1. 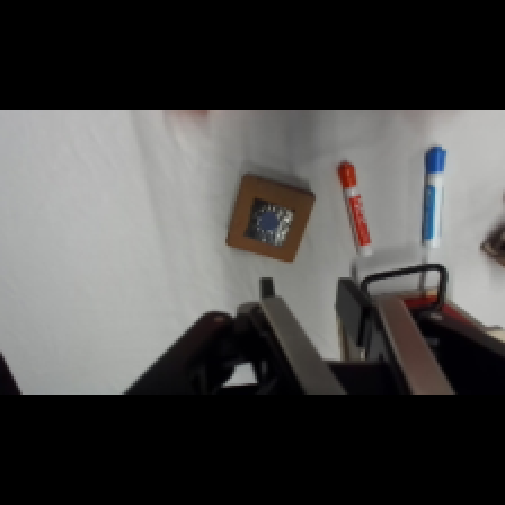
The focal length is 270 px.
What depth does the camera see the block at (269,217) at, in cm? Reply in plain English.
The block at (269,217) sits about 32.7 centimeters away.
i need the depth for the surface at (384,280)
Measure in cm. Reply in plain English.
38.3 centimeters.
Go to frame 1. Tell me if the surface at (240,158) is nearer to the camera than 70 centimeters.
Yes
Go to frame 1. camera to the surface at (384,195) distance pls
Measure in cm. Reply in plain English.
Around 35.0 centimeters.
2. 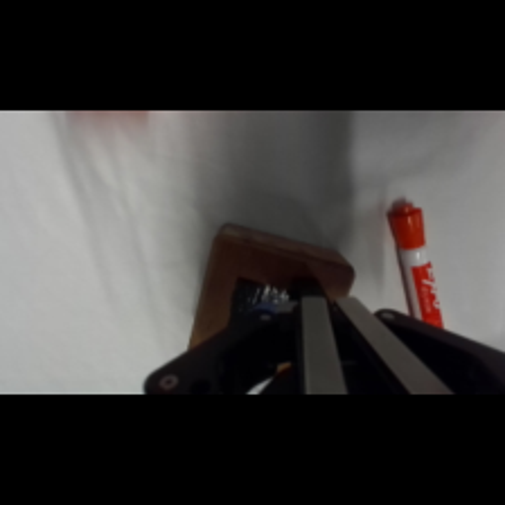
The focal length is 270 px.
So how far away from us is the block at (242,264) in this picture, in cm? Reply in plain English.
It's roughly 16.0 centimeters from the lens.
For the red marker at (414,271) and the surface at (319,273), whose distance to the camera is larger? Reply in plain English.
The red marker at (414,271), I'd say.
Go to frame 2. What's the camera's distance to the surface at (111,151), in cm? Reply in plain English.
The camera is 17.8 centimeters from the surface at (111,151).
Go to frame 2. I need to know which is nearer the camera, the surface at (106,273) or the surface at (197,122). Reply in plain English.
The closer one is the surface at (197,122).
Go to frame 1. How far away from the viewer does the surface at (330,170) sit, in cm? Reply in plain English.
I'd say 34.2 centimeters.
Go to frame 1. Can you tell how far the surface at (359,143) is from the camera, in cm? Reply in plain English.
Somewhere near 33.1 centimeters.
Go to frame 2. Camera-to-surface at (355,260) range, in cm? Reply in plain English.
Roughly 19.7 centimeters from the viewpoint.
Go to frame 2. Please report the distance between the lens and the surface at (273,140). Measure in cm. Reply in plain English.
Estimated at 17.5 centimeters.
